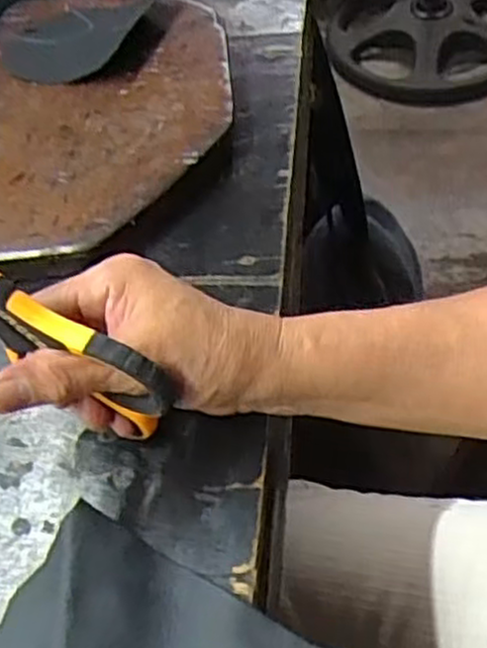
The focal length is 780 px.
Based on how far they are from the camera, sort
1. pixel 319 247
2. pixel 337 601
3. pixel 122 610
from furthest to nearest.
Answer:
pixel 319 247 > pixel 337 601 > pixel 122 610

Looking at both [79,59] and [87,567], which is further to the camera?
[79,59]

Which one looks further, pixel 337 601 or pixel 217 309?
pixel 337 601

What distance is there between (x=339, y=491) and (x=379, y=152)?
1165mm

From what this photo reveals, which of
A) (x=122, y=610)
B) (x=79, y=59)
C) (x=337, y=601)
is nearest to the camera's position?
(x=122, y=610)

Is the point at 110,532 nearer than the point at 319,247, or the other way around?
the point at 110,532

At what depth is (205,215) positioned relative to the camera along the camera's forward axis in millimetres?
480

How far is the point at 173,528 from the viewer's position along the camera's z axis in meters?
0.349

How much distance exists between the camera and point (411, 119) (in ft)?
5.375

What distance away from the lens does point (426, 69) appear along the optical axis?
5.587 feet

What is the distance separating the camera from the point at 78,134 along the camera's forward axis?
1.673 ft

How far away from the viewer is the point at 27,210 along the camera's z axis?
0.468m

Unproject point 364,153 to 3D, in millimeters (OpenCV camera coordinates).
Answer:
(250, -349, 1608)

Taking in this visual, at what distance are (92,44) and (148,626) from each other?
0.409 metres

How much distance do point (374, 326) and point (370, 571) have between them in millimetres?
193

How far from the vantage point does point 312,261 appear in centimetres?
98.3

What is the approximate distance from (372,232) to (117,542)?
72.5 cm

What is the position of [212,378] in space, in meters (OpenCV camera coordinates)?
(-0.013, 0.023, 0.335)

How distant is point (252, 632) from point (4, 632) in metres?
0.102

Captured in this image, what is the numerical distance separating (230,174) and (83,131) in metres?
0.096

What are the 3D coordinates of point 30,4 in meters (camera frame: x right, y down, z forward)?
(-0.159, -0.241, 0.616)

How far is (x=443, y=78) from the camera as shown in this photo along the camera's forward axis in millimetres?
1687

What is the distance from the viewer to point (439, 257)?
1396mm
